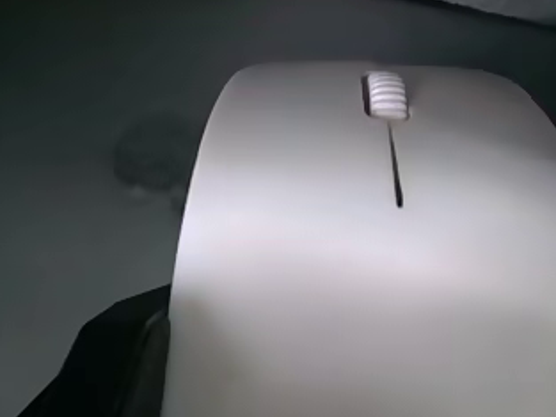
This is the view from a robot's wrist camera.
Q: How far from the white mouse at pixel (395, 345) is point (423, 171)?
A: 1.0 in.
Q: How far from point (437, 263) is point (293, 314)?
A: 0.7 in.
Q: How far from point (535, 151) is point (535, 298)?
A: 1.0 in.
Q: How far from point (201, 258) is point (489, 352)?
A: 1.4 in.
